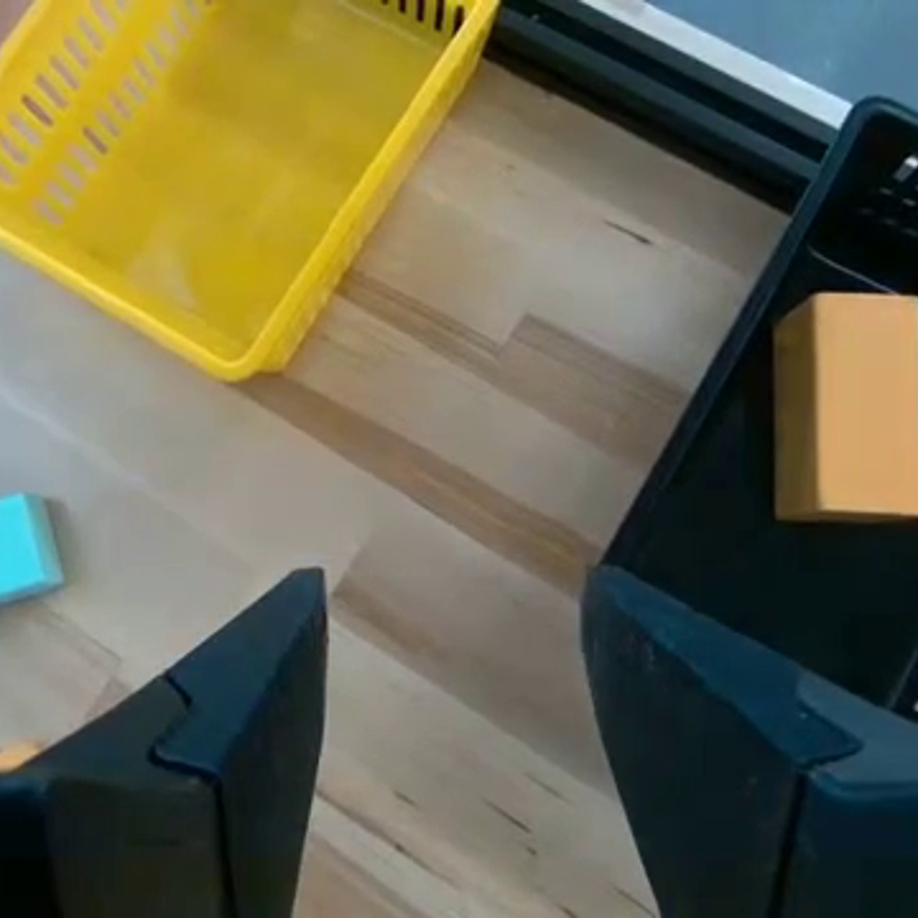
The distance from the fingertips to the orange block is 16.3 cm.
